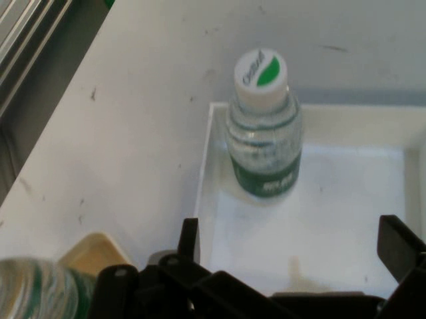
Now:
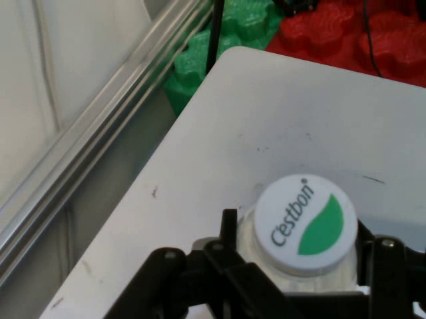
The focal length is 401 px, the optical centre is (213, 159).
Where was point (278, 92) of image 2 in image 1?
out of view
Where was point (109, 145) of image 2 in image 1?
[38, 54]
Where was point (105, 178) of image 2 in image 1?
[45, 100]
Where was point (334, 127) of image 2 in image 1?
out of view
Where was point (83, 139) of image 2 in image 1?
[4, 48]
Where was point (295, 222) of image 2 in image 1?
moved
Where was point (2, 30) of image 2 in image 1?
out of view
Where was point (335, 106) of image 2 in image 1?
out of view
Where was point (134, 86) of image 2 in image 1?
out of view
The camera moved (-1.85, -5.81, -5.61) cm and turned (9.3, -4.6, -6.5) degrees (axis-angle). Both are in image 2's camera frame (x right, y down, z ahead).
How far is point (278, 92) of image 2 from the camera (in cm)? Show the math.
Same point in image 1: out of view, so can't triangulate
Estimated depth ≈ 61.6 cm
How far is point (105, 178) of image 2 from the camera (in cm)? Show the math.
Same point in image 1: (45, 100)
Lens distortion: small
Without the rotation = (45, 100) rotated by (-9.3, 4.6, 6.5) degrees = (87, 150)
Disparity in y = 150 − 178 = -28 px
Pixels from centre = 150 − 159 = -9 px
Depth = (focal length × move down − pixels from centre × move ahead) ÷ disparity = (401 × (-5.81) − (-9) × (-5.61)) ÷ (-28) = (-2329.81 − 50.49) ÷ (-28) = -2380.3 ÷ (-28) = 85.0 cm
